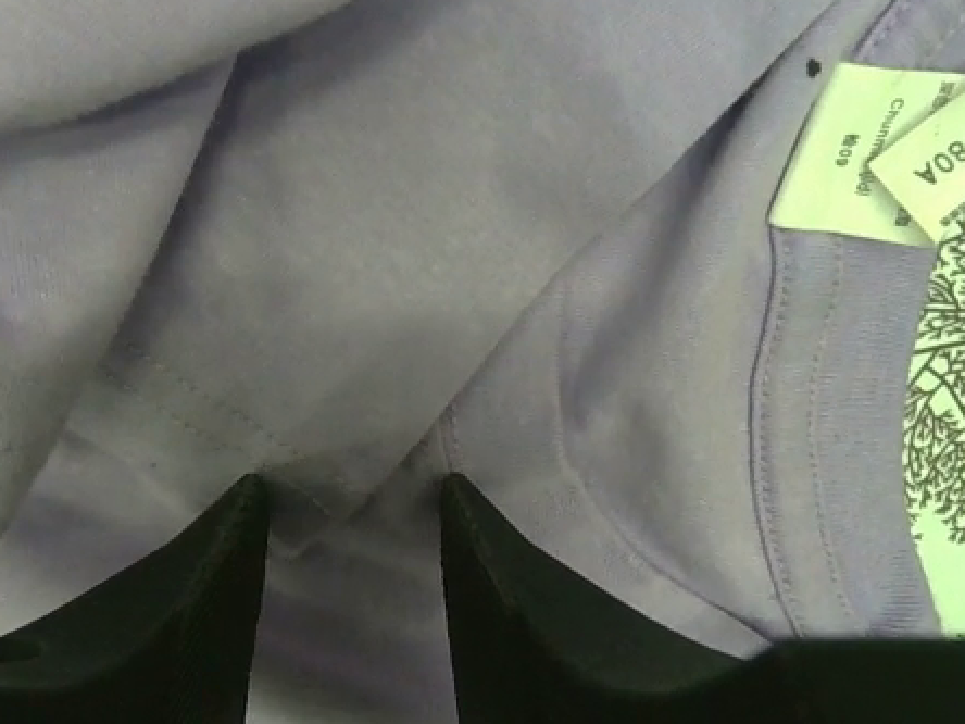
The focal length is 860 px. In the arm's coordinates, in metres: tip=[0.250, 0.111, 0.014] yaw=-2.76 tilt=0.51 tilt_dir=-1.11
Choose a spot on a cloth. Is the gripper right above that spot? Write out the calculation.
Cloth: pixel (105, 190)
Spot straight below the gripper: (352, 490)
Error right in the image ≈ -0.028 m
Error up in the image ≈ 0.056 m
Image right, in the arm's axes = (cos(yaw), sin(yaw)) = (cos(-2.76), sin(-2.76)) = (-0.928, -0.372)
Image up, in the arm's axes = (-sin(yaw), cos(yaw)) = (0.372, -0.928)
Move = error right × image right + error up × image up = -0.028 × (-0.928, -0.372) + 0.056 × (0.372, -0.928) = (0.047, -0.042) m
Target = tip + move = (0.250, 0.111) + (0.047, -0.042) = (0.297, 0.069) m
Length of the move = √(0.047² + (-0.042)²) = 0.063 m
Lined up (within 0.02 m)? 0.063 ≥ 0.02, so no
